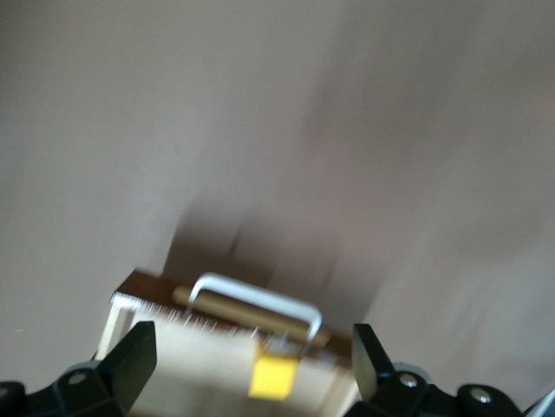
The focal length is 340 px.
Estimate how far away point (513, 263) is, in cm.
58.8
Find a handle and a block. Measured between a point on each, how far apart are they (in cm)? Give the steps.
Handle: at (260, 300), depth ≈ 43.0 cm
Block: at (273, 379), depth ≈ 42.8 cm
Difference in the image plane ≈ 10.3 cm
Depth difference = 43.0 − 42.8 = 0.2 cm
Distance = √(difference in the image plane² + depth difference²) = √(10.3² + 0.2²) = 10.3 cm
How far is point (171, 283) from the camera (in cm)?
44.1
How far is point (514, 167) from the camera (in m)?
0.544
